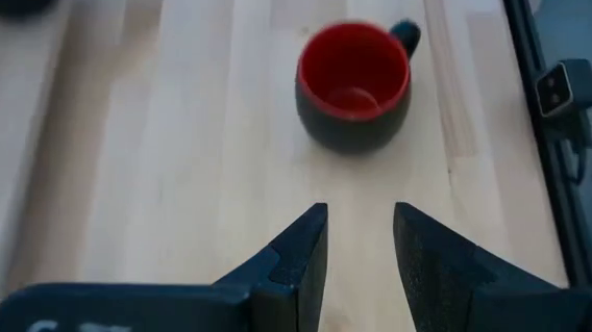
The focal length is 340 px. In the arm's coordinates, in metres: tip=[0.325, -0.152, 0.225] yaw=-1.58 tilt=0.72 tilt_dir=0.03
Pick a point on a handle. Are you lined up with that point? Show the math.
Handle: at (404, 29)
Going straight down, the gripper lands at: (347, 264)
Offset right in the image: about 0.054 m
Offset up in the image: about 0.195 m
Image right, in the arm's axes = (cos(yaw), sin(yaw)) = (cos(-1.58), sin(-1.58)) = (-0.009, -1.000)
Image up, in the arm's axes = (-sin(yaw), cos(yaw)) = (1.000, -0.009)
Move = offset right * image right + offset up * image up = 0.054 * (-0.009, -1.000) + 0.195 * (1.000, -0.009) = (0.195, -0.056) m
New position = tip + move = (0.325, -0.152) + (0.195, -0.056) = (0.520, -0.208) m
Length of the move = sqrt(0.195^2 + (-0.056)^2) = 0.203 m
Lined up (within 0.02 m)? 0.203 >= 0.02, so no
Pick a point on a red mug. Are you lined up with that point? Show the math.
Red mug: at (353, 69)
Going straight down, the gripper lands at: (347, 264)
Offset right in the image: about 0.008 m
Offset up in the image: about 0.174 m
Image right, in the arm's axes = (cos(yaw), sin(yaw)) = (cos(-1.58), sin(-1.58)) = (-0.009, -1.000)
Image up, in the arm's axes = (-sin(yaw), cos(yaw)) = (1.000, -0.009)
Move = offset right * image right + offset up * image up = 0.008 * (-0.009, -1.000) + 0.174 * (1.000, -0.009) = (0.174, -0.010) m
New position = tip + move = (0.325, -0.152) + (0.174, -0.010) = (0.499, -0.162) m
Length of the move = sqrt(0.174^2 + (-0.010)^2) = 0.174 m
Lined up (within 0.02 m)? 0.174 >= 0.02, so no
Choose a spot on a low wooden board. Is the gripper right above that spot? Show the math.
Low wooden board: at (182, 169)
Going straight down, the gripper lands at: (347, 264)
Offset right in the image: about -0.176 m
Offset up in the image: about 0.097 m
Image right, in the arm's axes = (cos(yaw), sin(yaw)) = (cos(-1.58), sin(-1.58)) = (-0.009, -1.000)
Image up, in the arm's axes = (-sin(yaw), cos(yaw)) = (1.000, -0.009)
Move = offset right * image right + offset up * image up = -0.176 * (-0.009, -1.000) + 0.097 * (1.000, -0.009) = (0.099, 0.175) m
New position = tip + move = (0.325, -0.152) + (0.099, 0.175) = (0.424, 0.023) m
Length of the move = sqrt(0.099^2 + 0.175^2) = 0.201 m
Lined up (within 0.02 m)? 0.201 >= 0.02, so no
